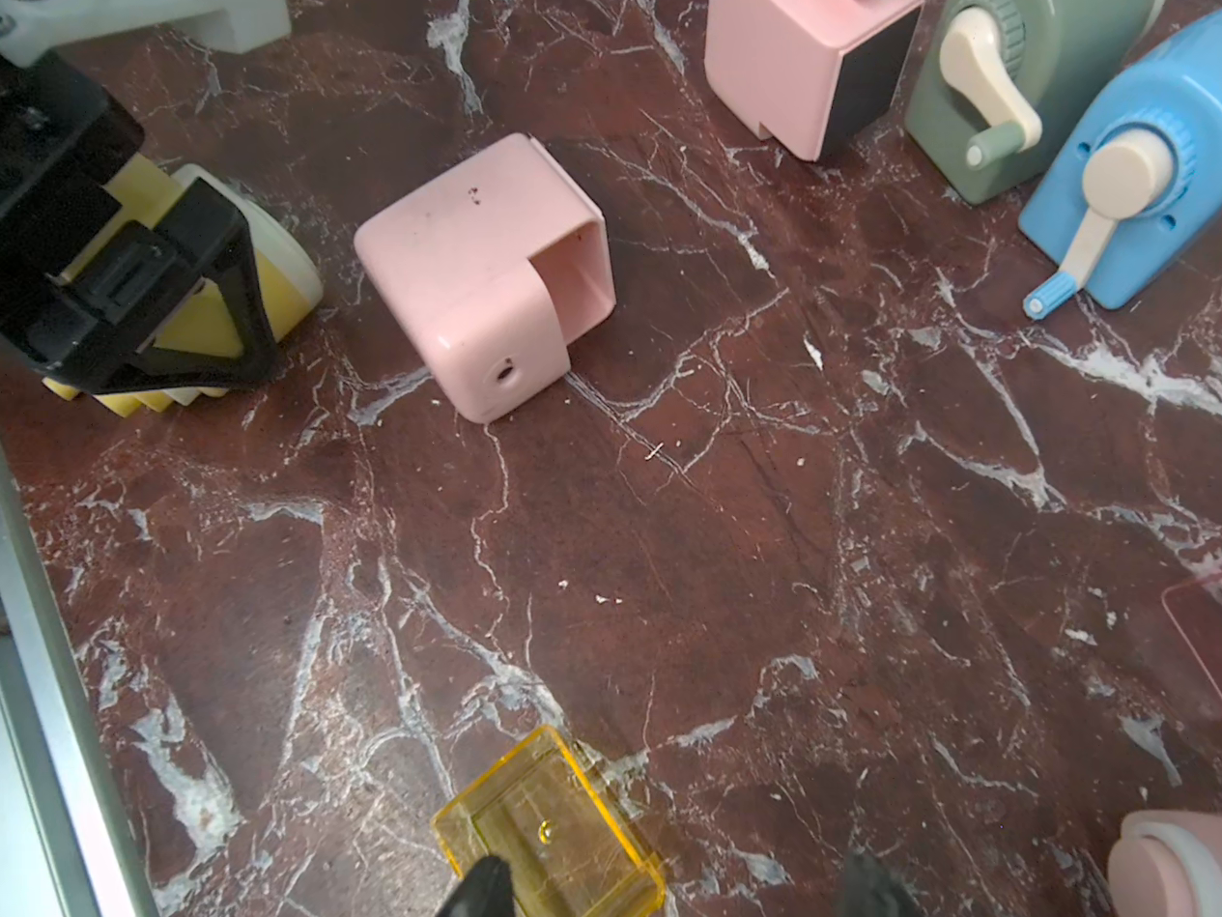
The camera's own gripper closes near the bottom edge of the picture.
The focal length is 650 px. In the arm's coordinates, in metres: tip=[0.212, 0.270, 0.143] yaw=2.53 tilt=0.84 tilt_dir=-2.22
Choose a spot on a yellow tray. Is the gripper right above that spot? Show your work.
Yellow tray: at (554, 866)
Going straight down, the gripper lands at: (659, 838)
Error right in the image ≈ -0.035 m
Error up in the image ≈ -0.009 m
Image right, in the arm's axes = (cos(yaw), sin(yaw)) = (cos(2.53), sin(2.53)) = (-0.819, 0.574)
Image up, in the arm's axes = (-sin(yaw), cos(yaw)) = (-0.574, -0.819)
Move = error right · image right + error up · image up = -0.035 · (-0.819, 0.574) + (-0.009) · (-0.574, -0.819) = (0.034, -0.013) m
Goal = tip + move = (0.212, 0.270) + (0.034, -0.013) = (0.246, 0.257) m
Length of the move = √(0.034² + (-0.013)²) = 0.036 m
Lined up (within 0.02 m)? 0.036 ≥ 0.02, so no
